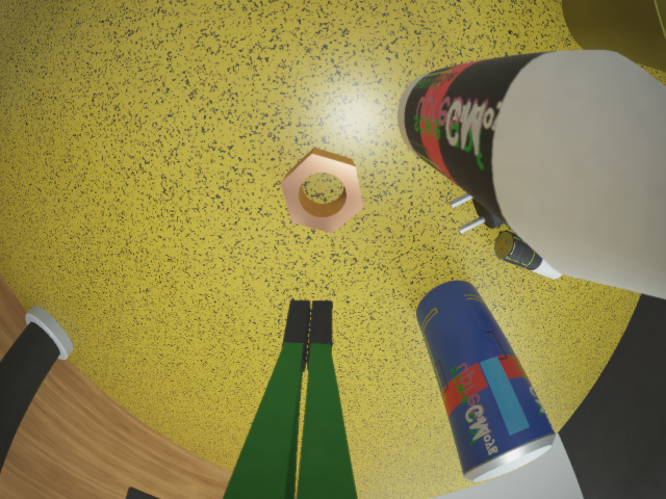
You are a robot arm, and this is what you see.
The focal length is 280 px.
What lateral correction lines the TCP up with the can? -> Right 8.7 cm
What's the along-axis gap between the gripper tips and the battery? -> 3.8 cm
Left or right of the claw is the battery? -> Right
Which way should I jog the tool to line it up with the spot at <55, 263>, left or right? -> Left
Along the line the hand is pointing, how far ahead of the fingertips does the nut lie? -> 4.4 cm
